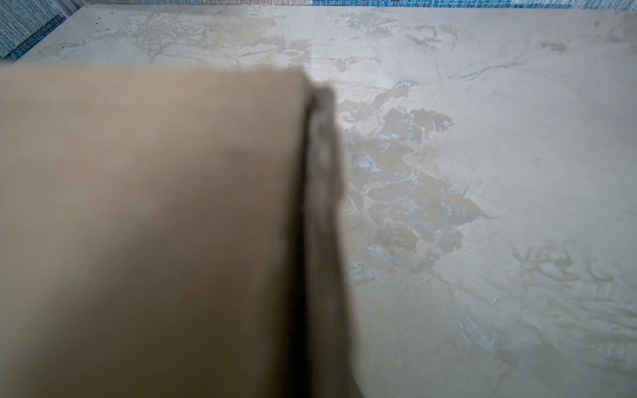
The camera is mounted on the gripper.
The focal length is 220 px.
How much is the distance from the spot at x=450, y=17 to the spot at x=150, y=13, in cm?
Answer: 45.9 centimeters
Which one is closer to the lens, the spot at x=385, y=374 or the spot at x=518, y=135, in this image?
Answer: the spot at x=385, y=374
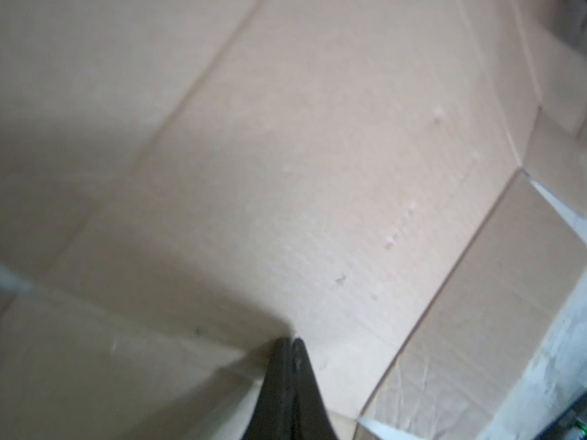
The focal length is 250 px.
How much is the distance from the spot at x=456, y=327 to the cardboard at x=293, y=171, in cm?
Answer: 14.5 centimeters
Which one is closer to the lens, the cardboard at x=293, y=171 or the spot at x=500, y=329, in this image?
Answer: the cardboard at x=293, y=171
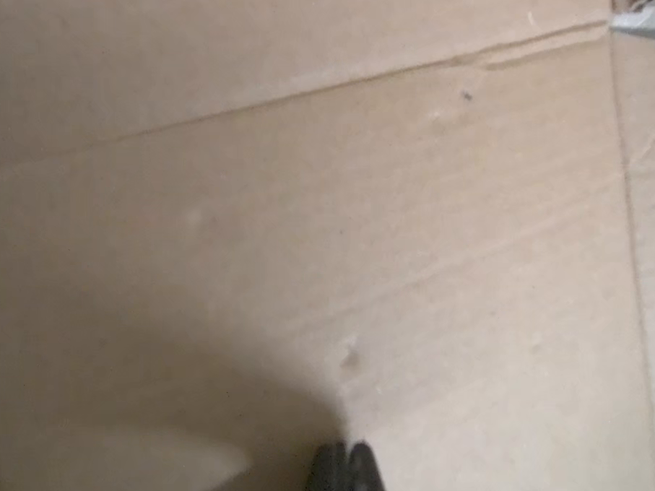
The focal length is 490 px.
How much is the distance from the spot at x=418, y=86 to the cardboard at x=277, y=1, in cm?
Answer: 3.1 centimeters
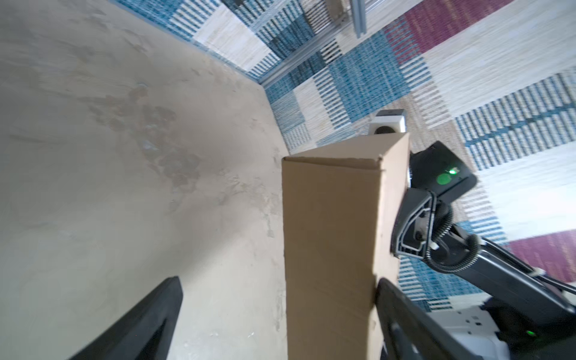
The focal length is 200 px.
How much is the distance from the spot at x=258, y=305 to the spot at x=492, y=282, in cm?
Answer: 35.0 centimeters
